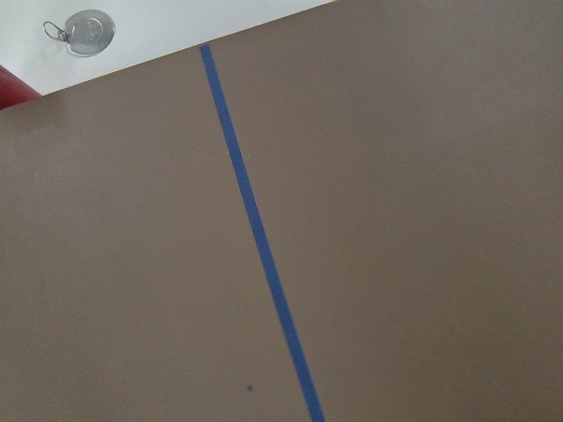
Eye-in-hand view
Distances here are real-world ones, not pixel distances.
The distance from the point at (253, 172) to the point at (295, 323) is 13.4 centimeters.
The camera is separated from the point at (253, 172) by 36.3 centimeters.
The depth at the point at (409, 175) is 35.1 centimeters.
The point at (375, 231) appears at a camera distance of 34.4 centimeters.
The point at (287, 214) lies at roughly 35.2 centimeters from the camera.
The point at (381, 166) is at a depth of 35.4 centimeters.
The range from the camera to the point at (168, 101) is 38.4 centimeters.
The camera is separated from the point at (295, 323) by 33.5 centimeters.
